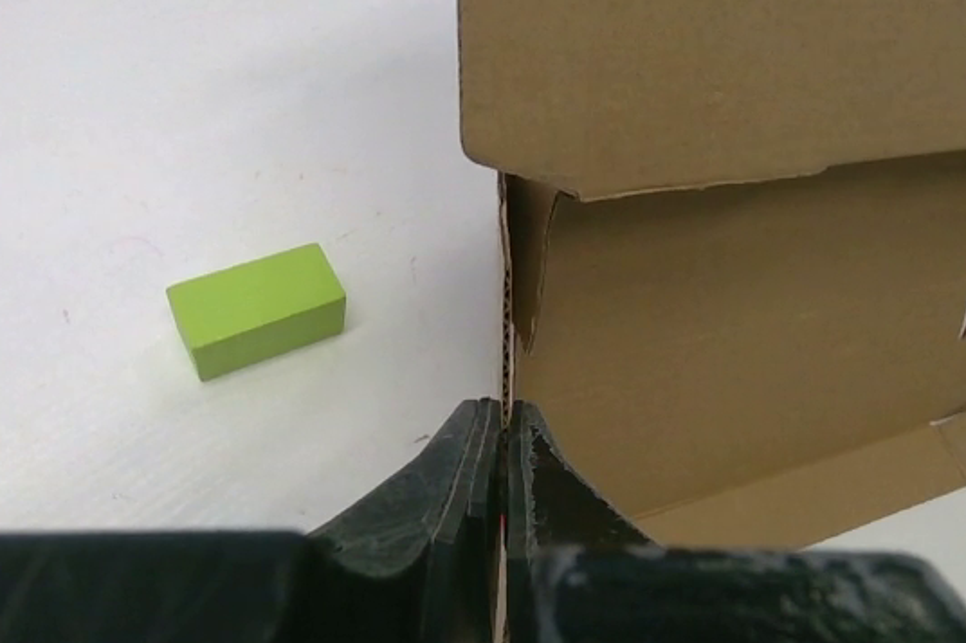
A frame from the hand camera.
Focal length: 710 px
width of the small yellow-green block? (Unit: centimeters) No need to be exact. Leave out the unit.
3
What is the longest dimension of the small yellow-green block? (Unit: centimeters) No need to be exact. Leave out the unit.
5
depth check: the box vs the small yellow-green block, which is farther
small yellow-green block
